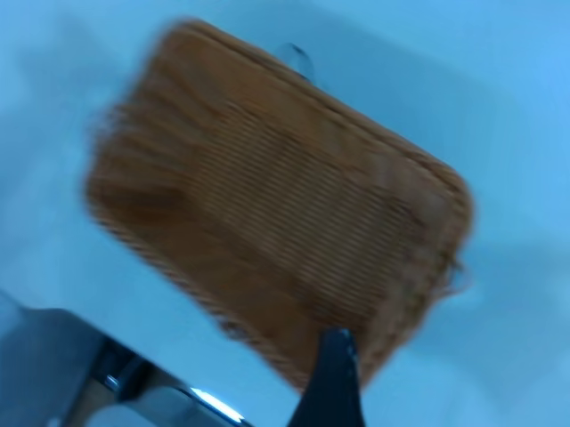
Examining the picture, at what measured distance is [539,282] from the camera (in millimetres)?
492

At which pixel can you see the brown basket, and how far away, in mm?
[276, 214], 533 mm

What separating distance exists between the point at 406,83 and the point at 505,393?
299 millimetres

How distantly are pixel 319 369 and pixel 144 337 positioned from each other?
0.526 meters

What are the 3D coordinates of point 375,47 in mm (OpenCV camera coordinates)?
(90, -162, 518)

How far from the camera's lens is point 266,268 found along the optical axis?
527mm

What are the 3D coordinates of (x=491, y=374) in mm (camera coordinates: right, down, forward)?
(192, 143, 499)

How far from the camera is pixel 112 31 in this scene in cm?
61.6

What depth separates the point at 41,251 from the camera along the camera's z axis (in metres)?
0.634

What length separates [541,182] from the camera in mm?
492

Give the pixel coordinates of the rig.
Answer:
(134, 382)

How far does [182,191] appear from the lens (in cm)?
55.6

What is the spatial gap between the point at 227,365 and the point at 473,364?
9.60 inches

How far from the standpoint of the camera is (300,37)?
53.9 cm

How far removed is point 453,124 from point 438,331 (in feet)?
0.637

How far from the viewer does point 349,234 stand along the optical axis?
0.513m
